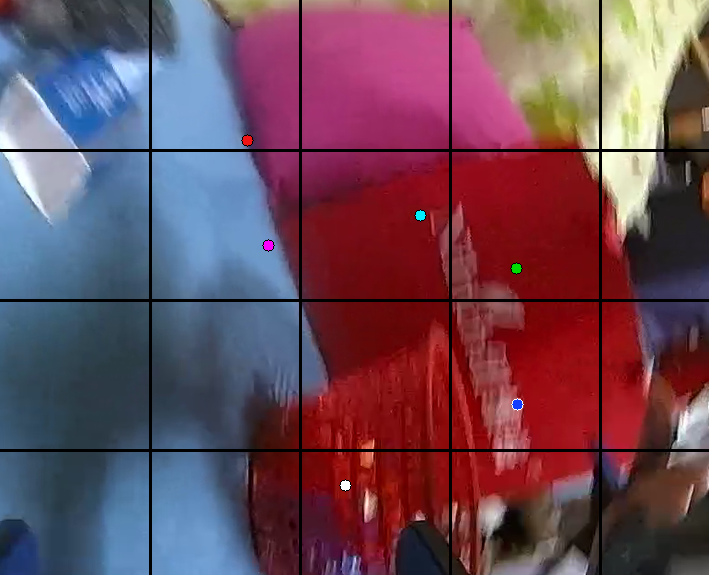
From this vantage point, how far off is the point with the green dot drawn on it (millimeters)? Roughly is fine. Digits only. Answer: 510
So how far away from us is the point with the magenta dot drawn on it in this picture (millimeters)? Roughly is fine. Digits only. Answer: 553
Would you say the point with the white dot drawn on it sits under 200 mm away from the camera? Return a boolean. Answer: false
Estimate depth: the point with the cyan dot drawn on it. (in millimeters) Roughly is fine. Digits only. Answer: 546
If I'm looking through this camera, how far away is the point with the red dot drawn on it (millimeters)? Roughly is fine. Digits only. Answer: 611
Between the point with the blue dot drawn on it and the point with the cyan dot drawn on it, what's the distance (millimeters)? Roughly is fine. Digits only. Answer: 202
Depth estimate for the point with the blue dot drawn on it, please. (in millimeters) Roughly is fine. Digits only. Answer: 524
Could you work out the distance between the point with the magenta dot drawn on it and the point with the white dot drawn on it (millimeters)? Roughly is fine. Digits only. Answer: 287
